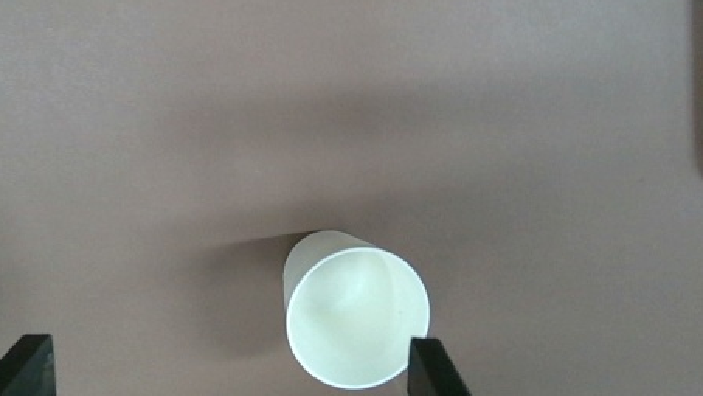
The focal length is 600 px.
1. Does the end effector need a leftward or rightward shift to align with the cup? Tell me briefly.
Right!
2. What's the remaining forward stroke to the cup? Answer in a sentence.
It's 22.4 centimetres.
